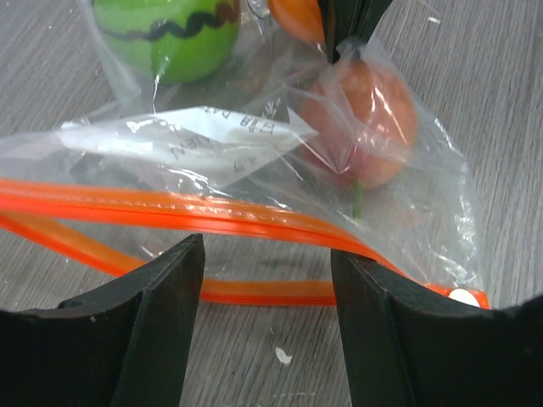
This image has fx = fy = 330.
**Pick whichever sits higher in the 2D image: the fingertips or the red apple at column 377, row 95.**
The red apple at column 377, row 95.

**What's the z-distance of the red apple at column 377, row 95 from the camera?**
Approx. 16.2 centimetres.

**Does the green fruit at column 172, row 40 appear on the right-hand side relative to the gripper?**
No.

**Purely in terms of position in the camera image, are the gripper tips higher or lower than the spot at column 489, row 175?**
Lower.

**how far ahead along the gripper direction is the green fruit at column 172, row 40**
Approx. 9.5 centimetres.

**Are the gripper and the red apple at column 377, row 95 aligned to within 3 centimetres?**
No.

